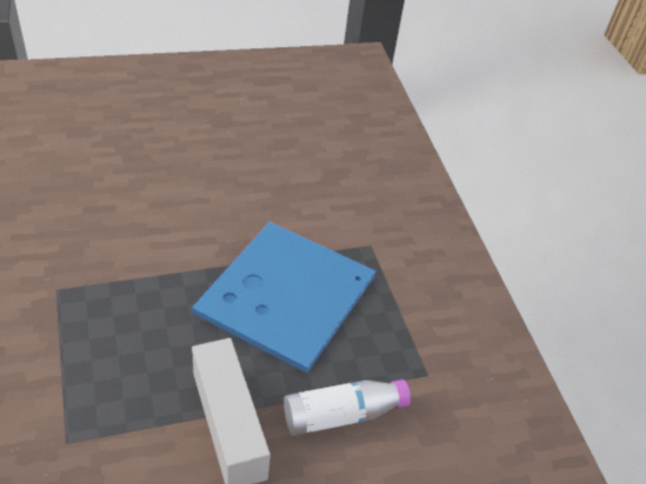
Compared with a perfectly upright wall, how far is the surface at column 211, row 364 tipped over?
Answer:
90 degrees
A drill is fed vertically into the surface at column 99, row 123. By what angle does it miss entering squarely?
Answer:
0 degrees
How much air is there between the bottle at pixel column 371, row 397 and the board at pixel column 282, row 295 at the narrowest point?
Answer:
4.2 cm
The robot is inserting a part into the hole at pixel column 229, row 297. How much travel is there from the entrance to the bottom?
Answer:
0.6 cm
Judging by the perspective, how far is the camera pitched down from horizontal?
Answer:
46 degrees
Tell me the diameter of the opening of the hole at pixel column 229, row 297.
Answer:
1.8 cm
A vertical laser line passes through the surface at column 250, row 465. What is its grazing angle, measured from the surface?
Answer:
1 degree
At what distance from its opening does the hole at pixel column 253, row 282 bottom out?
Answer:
0.4 cm
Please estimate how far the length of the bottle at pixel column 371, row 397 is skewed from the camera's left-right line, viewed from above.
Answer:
16 degrees
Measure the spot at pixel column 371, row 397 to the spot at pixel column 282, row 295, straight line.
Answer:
19.7 cm
